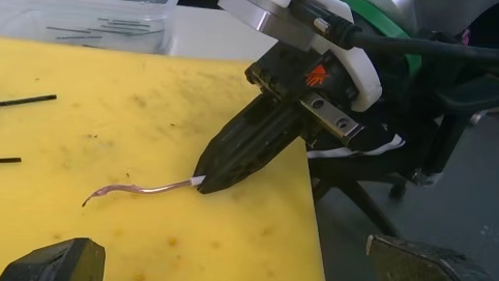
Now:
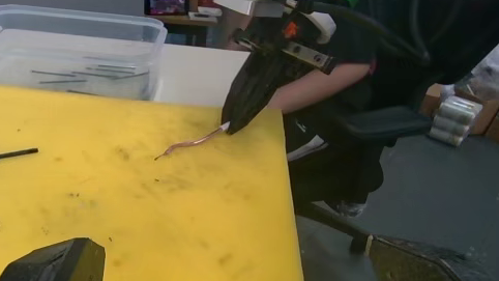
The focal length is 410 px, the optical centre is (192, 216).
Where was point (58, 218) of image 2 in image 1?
[77, 156]
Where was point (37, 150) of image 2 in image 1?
[56, 97]
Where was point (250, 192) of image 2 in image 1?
hidden
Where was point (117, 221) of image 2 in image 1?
[134, 159]
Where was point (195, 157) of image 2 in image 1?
[209, 105]
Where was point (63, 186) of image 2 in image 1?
[81, 128]
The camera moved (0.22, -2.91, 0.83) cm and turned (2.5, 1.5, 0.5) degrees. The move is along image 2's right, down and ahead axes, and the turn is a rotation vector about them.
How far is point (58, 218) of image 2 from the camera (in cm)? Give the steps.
Match in image 1: (77, 156)
Lens distortion: small
Corrected for the turn = (77, 156) rotated by (-2.5, -1.5, -0.5) degrees = (66, 175)
Parallax in y = 175 - 218 = -43 px
Pixels from centre = 175 - 216 = -41 px
Depth = (focal length × move down - pixels from centre × move ahead) / parallax = (410 × (-2.91) - (-41) × 0.83) / (-43) = (-1193.1 - (-34.03)) / (-43) = -1159.07 / (-43) = 27.0 cm
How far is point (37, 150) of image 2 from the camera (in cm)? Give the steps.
Match in image 1: (56, 97)
Lens distortion: small
Corrected for the turn = (56, 97) rotated by (-2.5, -1.5, -0.5) degrees = (45, 116)
Parallax in y = 116 - 150 = -34 px
Pixels from centre = 116 - 216 = -100 px
Depth = (focal length × move down - pixels from centre × move ahead) / parallax = (410 × (-2.91) - (-100) × 0.83) / (-34) = (-1193.1 - (-83)) / (-34) = -1110.1 / (-34) = 32.6 cm
